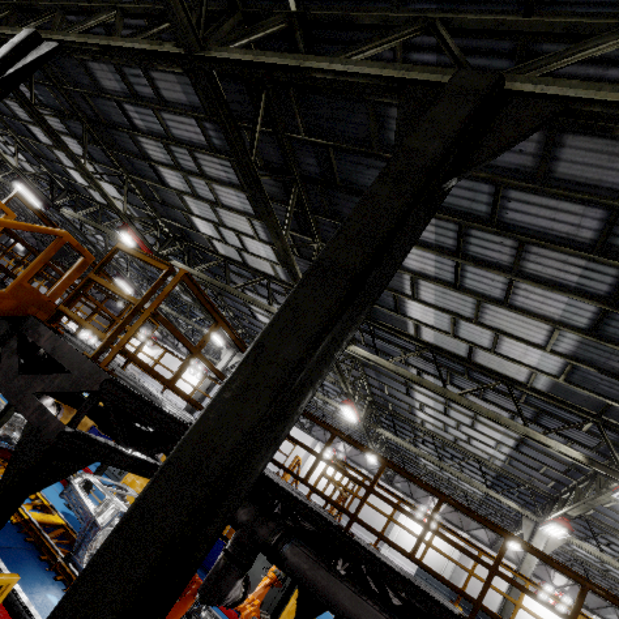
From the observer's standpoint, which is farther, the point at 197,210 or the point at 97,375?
the point at 197,210

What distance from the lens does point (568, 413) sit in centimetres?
972

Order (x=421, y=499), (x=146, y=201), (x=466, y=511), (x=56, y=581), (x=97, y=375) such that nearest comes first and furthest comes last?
(x=97, y=375) < (x=466, y=511) < (x=56, y=581) < (x=146, y=201) < (x=421, y=499)

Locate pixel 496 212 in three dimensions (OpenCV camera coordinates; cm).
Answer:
(273, -140, 632)

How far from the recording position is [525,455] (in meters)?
13.2

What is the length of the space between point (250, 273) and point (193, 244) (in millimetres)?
2481

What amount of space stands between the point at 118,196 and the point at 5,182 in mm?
9814

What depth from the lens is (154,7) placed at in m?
6.90

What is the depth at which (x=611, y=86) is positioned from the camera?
11.3 feet

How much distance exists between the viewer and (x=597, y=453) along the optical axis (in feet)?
33.8

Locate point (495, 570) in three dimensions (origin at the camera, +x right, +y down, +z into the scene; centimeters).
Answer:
(258, 364, 561)

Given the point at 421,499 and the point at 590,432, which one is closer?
the point at 590,432

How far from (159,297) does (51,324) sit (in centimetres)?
163

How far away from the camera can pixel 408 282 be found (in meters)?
9.28

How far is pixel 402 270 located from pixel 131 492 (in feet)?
28.5

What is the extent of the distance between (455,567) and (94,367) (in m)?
30.1

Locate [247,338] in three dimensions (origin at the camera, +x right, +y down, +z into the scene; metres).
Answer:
(-3.48, 1.71, 23.05)

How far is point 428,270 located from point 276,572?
833 cm

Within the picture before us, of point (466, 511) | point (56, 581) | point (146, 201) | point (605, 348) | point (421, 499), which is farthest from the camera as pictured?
point (421, 499)

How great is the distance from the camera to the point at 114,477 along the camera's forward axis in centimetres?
1742

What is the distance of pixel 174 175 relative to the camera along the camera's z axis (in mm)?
11840

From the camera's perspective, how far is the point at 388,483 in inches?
1166

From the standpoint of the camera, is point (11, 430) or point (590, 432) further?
point (11, 430)
